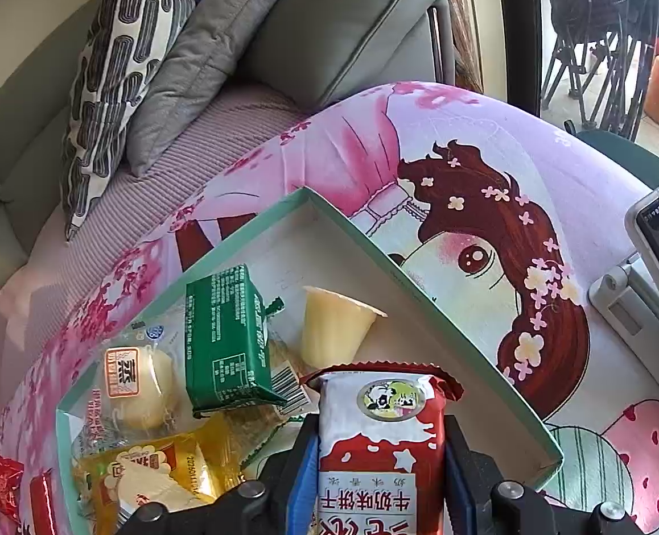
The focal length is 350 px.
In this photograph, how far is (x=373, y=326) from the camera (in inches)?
7.46

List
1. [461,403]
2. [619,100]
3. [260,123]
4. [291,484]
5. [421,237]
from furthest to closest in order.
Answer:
[619,100] > [260,123] > [421,237] > [461,403] > [291,484]

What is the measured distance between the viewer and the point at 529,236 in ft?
0.624

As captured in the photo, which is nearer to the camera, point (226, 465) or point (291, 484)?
point (291, 484)

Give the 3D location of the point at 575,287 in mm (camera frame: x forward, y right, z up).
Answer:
(165, 139, -6)

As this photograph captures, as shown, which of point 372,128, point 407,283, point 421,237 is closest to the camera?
point 407,283

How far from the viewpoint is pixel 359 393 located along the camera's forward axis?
10.2 centimetres

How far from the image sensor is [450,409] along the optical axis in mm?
150

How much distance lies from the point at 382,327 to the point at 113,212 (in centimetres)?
42.9

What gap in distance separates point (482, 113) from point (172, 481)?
0.358m

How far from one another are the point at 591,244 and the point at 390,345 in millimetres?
143

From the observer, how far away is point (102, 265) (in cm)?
38.6

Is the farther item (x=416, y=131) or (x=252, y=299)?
(x=416, y=131)

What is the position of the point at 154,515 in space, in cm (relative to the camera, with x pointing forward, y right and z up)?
(6.0, -4.5, -5.5)

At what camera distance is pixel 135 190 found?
0.430m

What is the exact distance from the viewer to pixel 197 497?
0.128 metres

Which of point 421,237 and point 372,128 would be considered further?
point 372,128

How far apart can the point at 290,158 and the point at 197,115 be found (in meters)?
0.254

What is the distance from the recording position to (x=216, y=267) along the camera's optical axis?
0.249m

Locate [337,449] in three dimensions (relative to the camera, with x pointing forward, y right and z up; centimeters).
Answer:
(9.2, 0.1, -5.3)

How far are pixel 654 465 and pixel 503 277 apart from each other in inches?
5.27

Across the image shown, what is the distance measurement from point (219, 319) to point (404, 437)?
0.112 metres

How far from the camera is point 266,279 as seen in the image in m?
0.244
